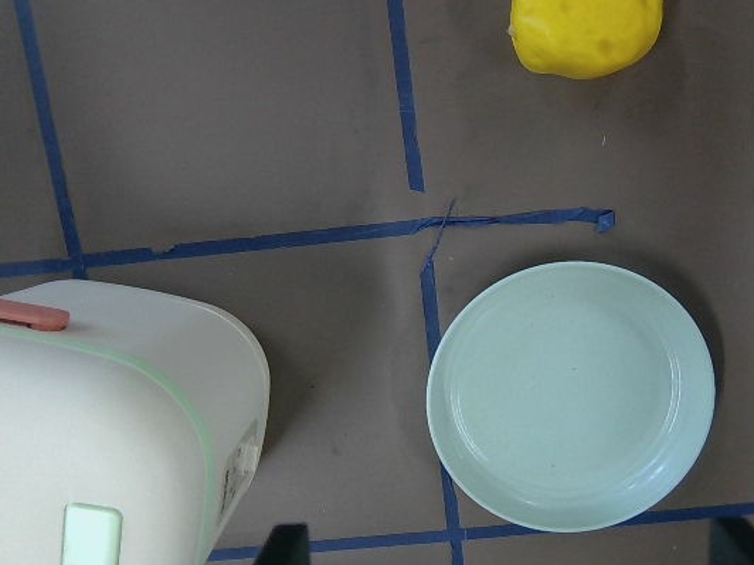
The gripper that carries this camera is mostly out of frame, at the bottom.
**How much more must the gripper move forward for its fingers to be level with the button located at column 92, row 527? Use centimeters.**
13.7

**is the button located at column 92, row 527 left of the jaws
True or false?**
True

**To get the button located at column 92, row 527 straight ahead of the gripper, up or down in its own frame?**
down

